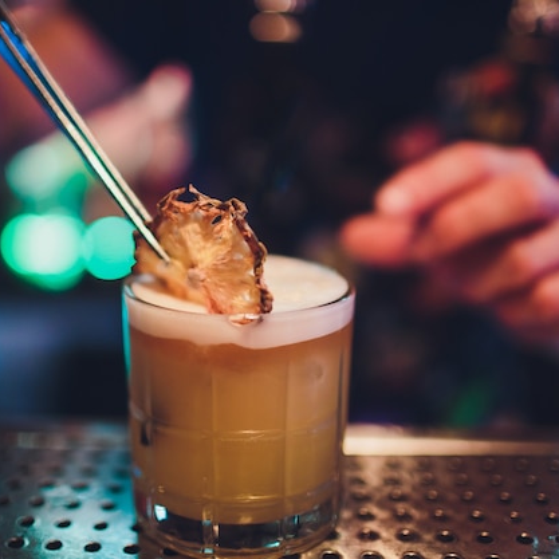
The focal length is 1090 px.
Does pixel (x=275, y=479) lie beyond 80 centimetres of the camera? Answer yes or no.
No
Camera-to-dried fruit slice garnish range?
38 centimetres
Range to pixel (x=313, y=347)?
39 centimetres
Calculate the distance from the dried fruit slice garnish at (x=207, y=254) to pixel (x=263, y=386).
5 centimetres
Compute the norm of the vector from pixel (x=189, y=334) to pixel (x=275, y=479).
6 centimetres
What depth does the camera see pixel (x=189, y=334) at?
39 centimetres
